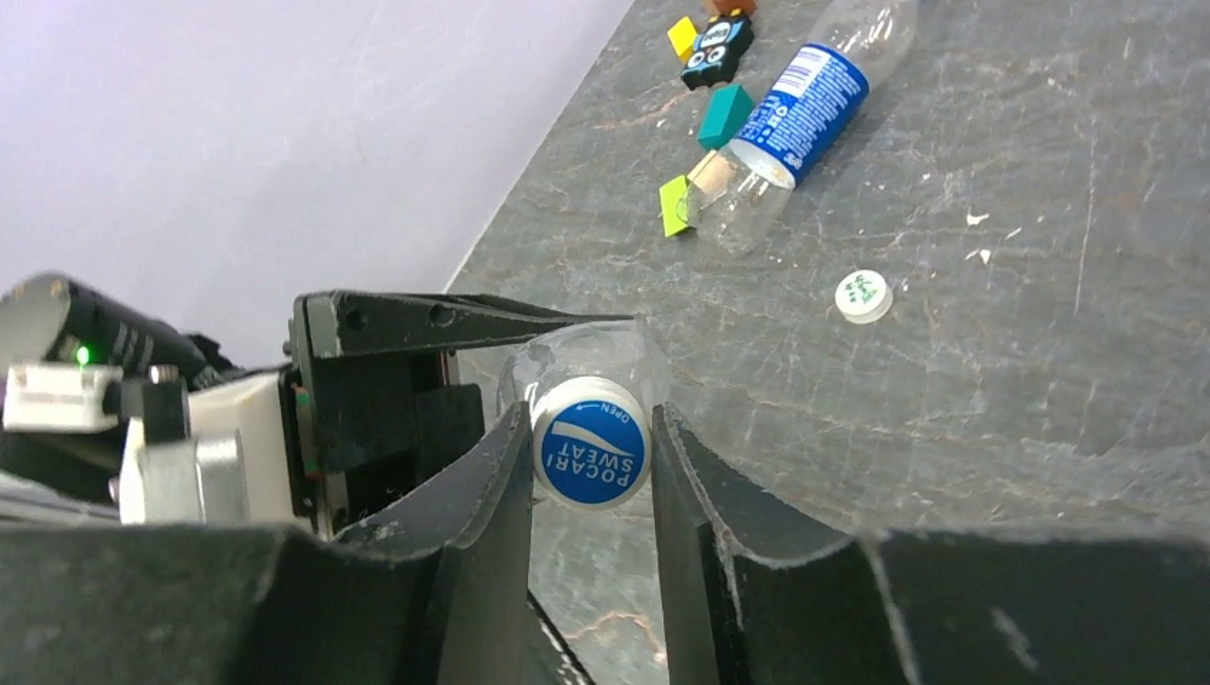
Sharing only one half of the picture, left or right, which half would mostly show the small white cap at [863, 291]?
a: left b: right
b: right
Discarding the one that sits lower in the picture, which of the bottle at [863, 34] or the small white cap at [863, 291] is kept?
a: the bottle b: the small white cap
a: the bottle
